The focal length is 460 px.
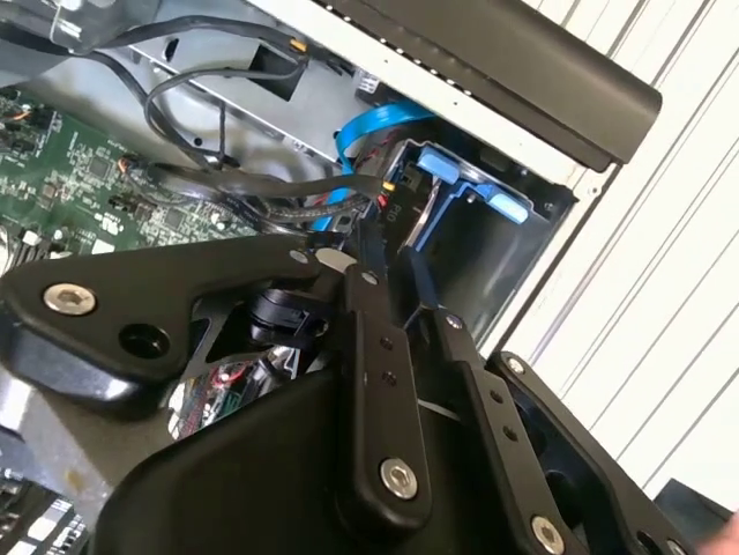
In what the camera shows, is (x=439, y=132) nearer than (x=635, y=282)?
Yes

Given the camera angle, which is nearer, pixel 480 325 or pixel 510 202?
pixel 510 202

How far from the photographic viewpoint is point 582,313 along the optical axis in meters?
0.355

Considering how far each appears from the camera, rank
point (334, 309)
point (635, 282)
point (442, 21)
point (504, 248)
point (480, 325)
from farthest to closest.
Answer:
point (635, 282)
point (504, 248)
point (480, 325)
point (442, 21)
point (334, 309)

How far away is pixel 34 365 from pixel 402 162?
5.81 inches

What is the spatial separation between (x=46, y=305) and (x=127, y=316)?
1.1cm

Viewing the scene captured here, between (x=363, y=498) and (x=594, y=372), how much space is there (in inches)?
14.24

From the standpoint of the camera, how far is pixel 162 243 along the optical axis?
1.068 ft

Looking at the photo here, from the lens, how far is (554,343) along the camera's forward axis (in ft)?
1.187

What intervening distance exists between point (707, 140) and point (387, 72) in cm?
28.3

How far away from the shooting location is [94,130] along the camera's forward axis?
307 mm

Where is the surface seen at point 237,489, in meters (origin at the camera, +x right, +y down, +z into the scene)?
(-0.017, 0.029, 0.061)

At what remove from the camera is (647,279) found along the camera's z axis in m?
0.347

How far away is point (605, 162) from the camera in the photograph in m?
0.167

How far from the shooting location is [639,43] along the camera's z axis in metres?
0.303

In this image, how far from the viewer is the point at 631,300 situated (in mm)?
351

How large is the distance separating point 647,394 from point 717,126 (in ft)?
0.692

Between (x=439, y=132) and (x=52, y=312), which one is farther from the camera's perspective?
(x=439, y=132)

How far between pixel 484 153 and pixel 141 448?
0.153 metres

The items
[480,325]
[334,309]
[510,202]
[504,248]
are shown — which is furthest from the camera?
[504,248]

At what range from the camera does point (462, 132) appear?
184 millimetres

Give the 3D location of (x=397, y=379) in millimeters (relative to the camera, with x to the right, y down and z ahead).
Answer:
(6, 20, 86)

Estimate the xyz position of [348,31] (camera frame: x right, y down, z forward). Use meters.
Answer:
(-0.007, -0.083, 0.156)
